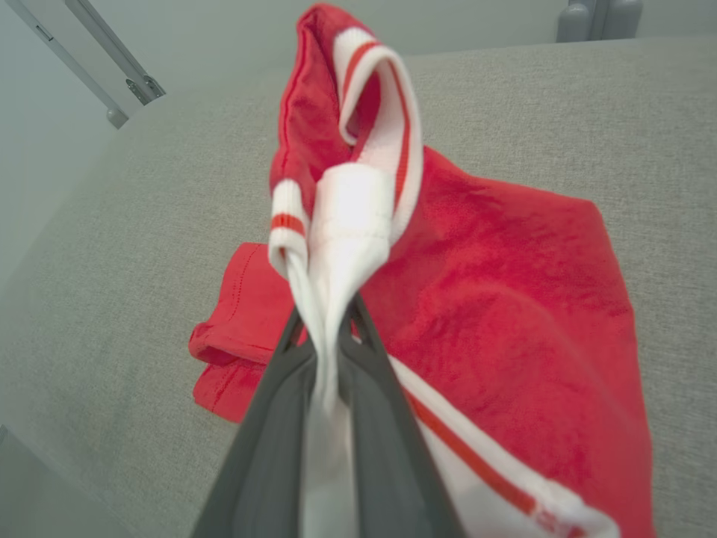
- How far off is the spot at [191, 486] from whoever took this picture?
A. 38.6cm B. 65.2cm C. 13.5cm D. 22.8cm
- D.
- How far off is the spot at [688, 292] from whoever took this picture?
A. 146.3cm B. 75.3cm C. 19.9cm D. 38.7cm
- C.
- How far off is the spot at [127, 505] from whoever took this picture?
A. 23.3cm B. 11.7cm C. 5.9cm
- A.
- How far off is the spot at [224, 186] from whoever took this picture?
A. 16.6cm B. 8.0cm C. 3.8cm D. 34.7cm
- D.
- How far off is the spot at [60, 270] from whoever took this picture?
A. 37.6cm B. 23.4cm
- A.
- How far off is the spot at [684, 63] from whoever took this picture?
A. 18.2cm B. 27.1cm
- B.
